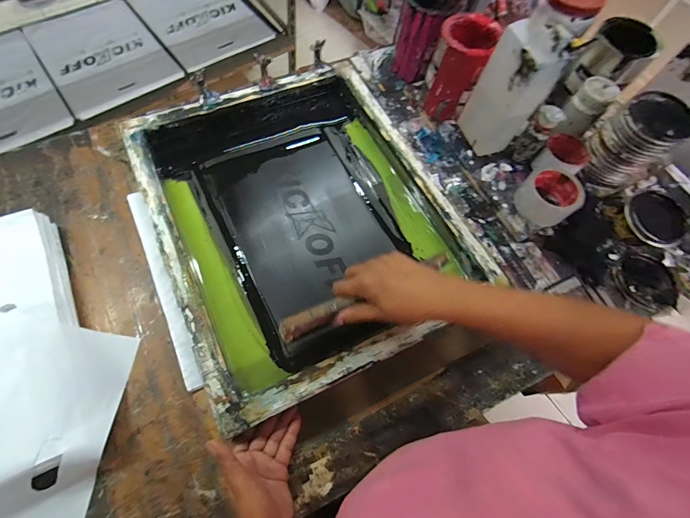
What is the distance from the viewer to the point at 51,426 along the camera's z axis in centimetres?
40.9

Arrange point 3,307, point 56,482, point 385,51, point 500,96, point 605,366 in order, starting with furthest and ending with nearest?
1. point 385,51
2. point 500,96
3. point 3,307
4. point 56,482
5. point 605,366

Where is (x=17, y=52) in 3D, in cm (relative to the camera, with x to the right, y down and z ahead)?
(-115.2, -72.6, 117.4)

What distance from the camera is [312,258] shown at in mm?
566

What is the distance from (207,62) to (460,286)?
4.342ft

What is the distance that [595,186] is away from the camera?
2.233 ft

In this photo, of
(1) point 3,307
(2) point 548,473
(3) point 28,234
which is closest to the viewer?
(2) point 548,473

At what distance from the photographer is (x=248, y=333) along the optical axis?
504mm

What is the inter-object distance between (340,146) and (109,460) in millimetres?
620

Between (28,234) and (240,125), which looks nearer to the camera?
(28,234)

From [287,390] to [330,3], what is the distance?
2.56 metres

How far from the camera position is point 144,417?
45.9cm

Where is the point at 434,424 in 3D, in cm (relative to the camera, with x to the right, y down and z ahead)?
(12.5, 23.5, 48.7)

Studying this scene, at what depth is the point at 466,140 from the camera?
690 millimetres

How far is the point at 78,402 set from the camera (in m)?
0.43

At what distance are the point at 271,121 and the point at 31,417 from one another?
2.064 feet

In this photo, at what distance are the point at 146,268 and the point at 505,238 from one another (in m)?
0.62

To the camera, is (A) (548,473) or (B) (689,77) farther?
(B) (689,77)

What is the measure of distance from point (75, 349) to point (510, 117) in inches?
29.99

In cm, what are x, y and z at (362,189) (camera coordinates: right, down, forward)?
(3.1, -12.7, 63.4)

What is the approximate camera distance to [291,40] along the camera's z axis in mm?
1374

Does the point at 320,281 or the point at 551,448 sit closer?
the point at 551,448

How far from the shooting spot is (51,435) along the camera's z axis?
404 millimetres
